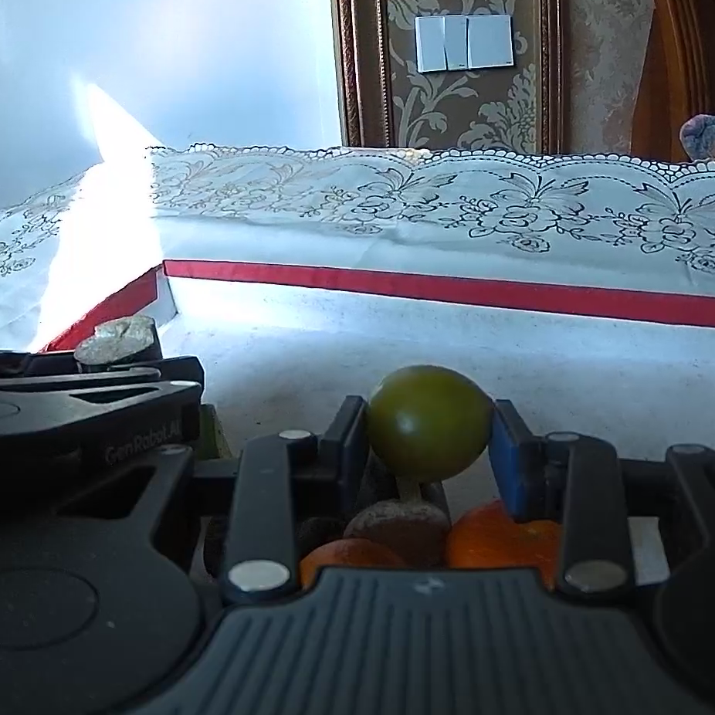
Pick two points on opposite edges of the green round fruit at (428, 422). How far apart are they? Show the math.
True span ≈ 2.8 cm
Edge pixels: (423, 482), (433, 366)
Span in the image = √((433 − 423)² + (482 − 366)²) = 116 px
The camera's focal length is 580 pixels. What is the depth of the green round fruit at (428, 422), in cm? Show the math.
Depth = focal length × true span ÷ span in the image = 580 × 2.8 ÷ 116 = 14.0 cm
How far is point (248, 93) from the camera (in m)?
0.82
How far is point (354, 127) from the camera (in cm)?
84.4
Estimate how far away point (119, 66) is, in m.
0.73
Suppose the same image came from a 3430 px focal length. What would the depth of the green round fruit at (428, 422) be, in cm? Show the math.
Depth = focal length × true span ÷ span in the image = 3430 × 2.8 ÷ 116 = 82.8 cm
